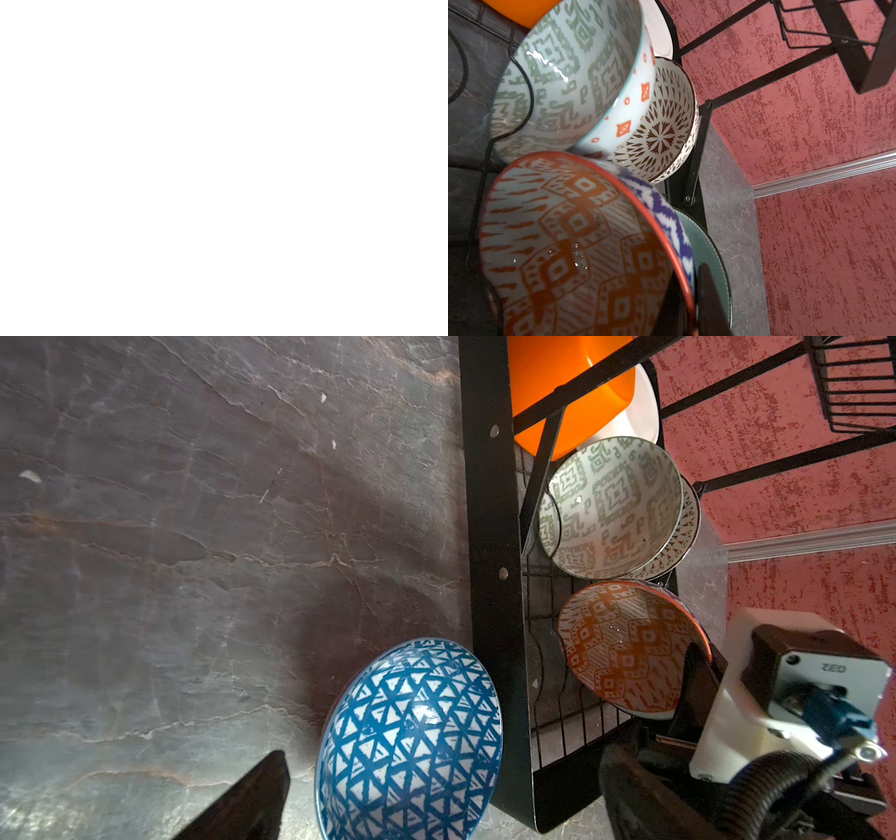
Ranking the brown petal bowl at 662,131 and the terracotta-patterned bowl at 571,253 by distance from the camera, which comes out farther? brown petal bowl
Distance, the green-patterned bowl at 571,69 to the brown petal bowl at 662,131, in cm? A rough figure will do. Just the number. 9
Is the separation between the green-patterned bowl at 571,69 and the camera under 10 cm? No.
